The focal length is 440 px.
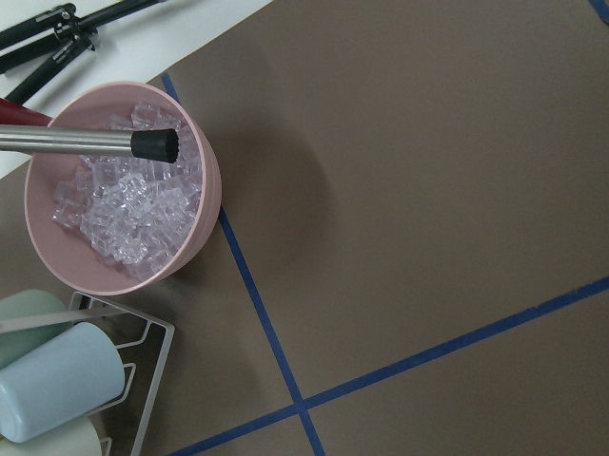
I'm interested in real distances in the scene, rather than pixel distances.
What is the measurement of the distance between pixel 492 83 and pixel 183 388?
0.432 m

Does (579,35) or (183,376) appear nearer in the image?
(579,35)

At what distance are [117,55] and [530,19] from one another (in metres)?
0.548

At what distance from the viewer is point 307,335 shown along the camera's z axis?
1.429 ft

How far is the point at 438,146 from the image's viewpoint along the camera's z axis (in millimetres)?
415

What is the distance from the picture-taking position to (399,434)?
15.90 inches

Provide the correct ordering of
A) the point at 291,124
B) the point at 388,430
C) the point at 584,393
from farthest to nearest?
the point at 291,124 > the point at 388,430 > the point at 584,393

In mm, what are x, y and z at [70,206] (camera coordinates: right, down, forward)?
(-234, -24, 442)

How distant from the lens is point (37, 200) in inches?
17.07

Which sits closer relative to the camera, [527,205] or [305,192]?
[527,205]

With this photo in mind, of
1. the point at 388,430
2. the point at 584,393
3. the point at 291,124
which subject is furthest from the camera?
the point at 291,124

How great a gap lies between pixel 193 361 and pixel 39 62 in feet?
1.775

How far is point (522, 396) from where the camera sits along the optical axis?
378mm

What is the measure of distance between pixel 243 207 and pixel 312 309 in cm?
12.9

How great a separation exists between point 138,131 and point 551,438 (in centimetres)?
44.6

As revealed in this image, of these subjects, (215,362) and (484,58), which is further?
(215,362)

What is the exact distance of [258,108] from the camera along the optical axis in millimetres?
471

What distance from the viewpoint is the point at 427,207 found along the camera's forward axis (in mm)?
413

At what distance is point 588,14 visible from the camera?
1.267 ft

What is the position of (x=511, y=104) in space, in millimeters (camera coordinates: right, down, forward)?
(186, -114, 399)

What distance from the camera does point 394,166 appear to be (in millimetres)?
425

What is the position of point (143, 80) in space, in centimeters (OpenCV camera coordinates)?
(-23.3, -21.7, 63.8)

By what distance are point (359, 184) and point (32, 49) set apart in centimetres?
56.9
